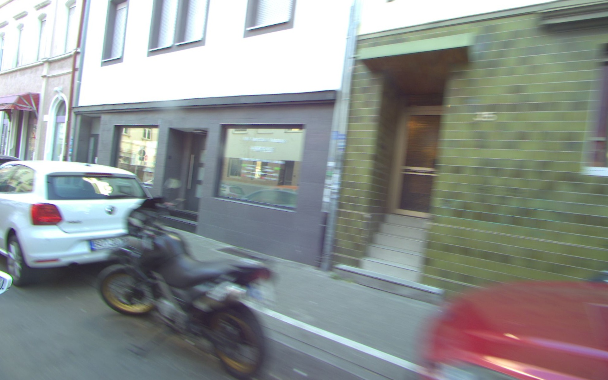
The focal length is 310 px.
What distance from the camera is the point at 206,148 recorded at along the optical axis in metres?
8.33

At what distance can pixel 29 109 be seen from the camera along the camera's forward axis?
12417 mm

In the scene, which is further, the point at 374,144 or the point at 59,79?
the point at 59,79

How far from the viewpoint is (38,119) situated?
12.6m

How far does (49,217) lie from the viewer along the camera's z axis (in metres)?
3.60

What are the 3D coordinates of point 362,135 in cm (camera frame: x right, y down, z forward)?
(98, -104, 540)

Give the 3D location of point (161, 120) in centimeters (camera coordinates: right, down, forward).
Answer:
(-388, -201, 838)

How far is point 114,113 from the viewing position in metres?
9.59

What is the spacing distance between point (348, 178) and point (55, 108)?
42.4 feet

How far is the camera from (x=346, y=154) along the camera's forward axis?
5559 mm

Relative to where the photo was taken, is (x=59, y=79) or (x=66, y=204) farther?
(x=59, y=79)

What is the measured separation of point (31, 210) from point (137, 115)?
6.12m

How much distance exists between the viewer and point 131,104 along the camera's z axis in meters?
9.12

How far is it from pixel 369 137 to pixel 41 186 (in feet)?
15.2

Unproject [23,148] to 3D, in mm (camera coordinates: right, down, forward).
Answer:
(-12492, -2137, 13835)

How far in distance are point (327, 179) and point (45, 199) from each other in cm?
402

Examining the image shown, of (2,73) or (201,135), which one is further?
(2,73)

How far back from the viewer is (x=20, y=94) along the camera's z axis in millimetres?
12719

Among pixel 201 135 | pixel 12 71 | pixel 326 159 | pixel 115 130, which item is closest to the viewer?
pixel 326 159

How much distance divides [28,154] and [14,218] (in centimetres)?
1385

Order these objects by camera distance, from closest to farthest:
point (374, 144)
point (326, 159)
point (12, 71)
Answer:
point (374, 144) < point (326, 159) < point (12, 71)

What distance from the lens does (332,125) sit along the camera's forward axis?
5.71 metres

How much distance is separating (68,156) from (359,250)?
11.2 meters
